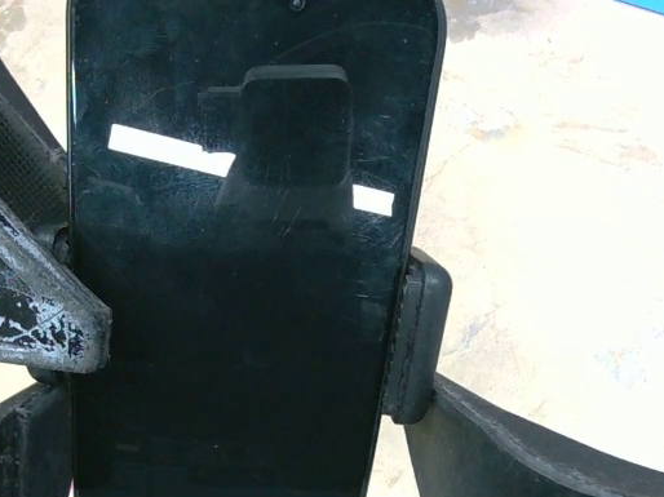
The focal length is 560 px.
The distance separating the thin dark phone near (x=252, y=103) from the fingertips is 3 inches.
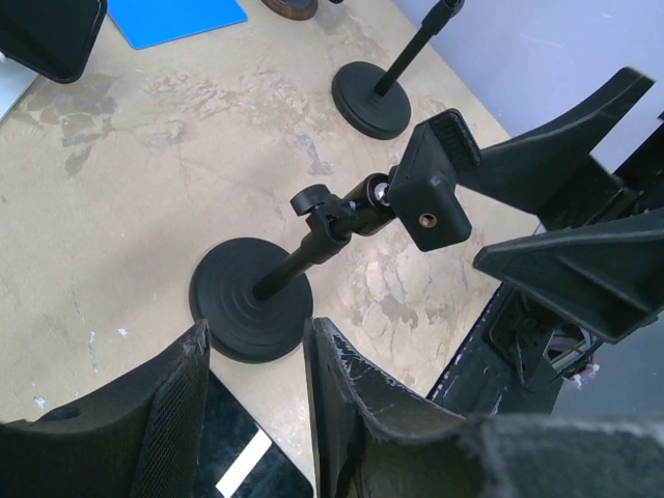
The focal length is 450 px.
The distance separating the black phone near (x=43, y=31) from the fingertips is 12 inches.
